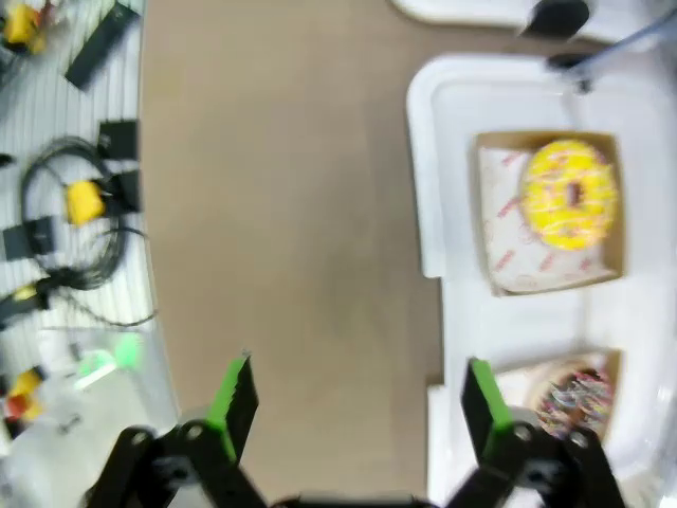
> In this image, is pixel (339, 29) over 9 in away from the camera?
Yes
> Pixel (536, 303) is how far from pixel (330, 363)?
19.8 cm
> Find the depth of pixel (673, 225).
29.3 cm
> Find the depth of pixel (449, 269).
31.7 cm
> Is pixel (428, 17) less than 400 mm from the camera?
Yes
